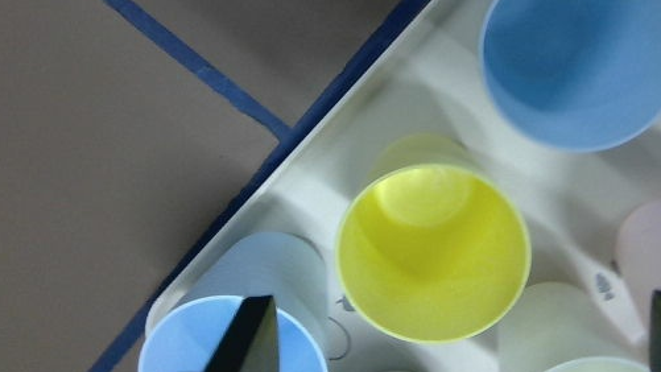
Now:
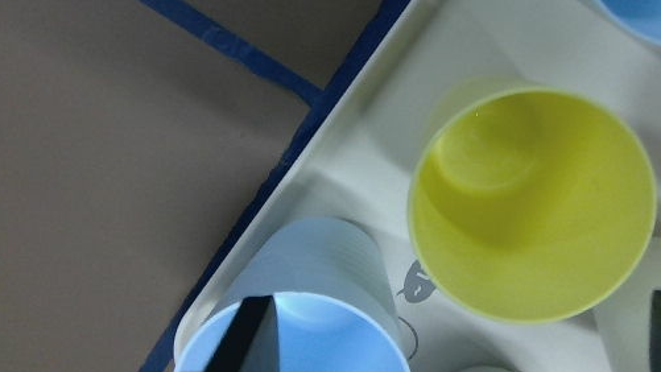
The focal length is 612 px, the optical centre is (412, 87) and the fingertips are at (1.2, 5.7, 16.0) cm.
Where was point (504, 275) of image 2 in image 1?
[413, 301]
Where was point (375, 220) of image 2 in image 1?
[323, 240]
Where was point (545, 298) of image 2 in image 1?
[441, 324]
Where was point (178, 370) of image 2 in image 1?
[147, 345]
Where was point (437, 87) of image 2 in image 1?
[386, 139]
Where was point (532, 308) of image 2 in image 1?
[425, 331]
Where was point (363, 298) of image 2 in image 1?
[297, 307]
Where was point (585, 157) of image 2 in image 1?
[492, 217]
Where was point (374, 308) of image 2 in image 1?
[304, 315]
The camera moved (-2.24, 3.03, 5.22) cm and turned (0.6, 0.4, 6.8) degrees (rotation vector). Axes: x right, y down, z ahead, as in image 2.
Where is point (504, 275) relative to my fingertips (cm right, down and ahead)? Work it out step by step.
Match in image 1: (413, 301)
Lens distortion: small
Corrected for the turn = (413, 301) rotated by (-0.6, -0.4, -6.8) degrees = (435, 307)
Parallax in x = 435 - 504 = -69 px
Pixels from centre = 435 - 412 = 23 px
Depth = (focal length * move right - pixels from centre * move ahead) / parallax = (612 * (-2.24) - 23 * 5.22) / (-69) = (-1370.88 - 120.06) / (-69) = -1490.94 / (-69) = 21.6 cm
Right of the camera = (x - centre x) * depth / focal length = (504 - 412) * 21.6 / 612 = 3.2 cm
Down from the camera = (y - centre y) * depth / focal length = (275 - 87) * 21.6 / 612 = 6.6 cm
From the fingertips = (right, down, depth) - fingertips = (3.2, 6.6, 21.6) - (1.2, 5.7, 16.0) = (2.0, 0.9, 5.6) cm
Would closing now pinch that exact spot? no
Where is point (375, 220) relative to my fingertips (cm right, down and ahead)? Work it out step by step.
Match in image 1: (323, 240)
Lens distortion: small
Corrected for the turn = (323, 240) rotated by (-0.6, -0.4, -6.8) degrees = (338, 257)
Parallax in x = 338 - 375 = -37 px
Pixels from centre = 338 - 412 = -74 px
Depth = (focal length * move right - pixels from centre * move ahead) / parallax = (612 * (-2.24) - (-74) * 5.22) / (-37) = (-1370.88 - (-386.28)) / (-37) = -984.6 / (-37) = 26.6 cm
Right of the camera = (x - centre x) * depth / focal length = (375 - 412) * 26.6 / 612 = -1.6 cm
Down from the camera = (y - centre y) * depth / focal length = (220 - 87) * 26.6 / 612 = 5.8 cm
From the fingertips = (right, down, depth) - fingertips = (-1.6, 5.8, 26.6) - (1.2, 5.7, 16.0) = (-2.8, 0.1, 10.6) cm
Would closing now pinch that exact spot? no
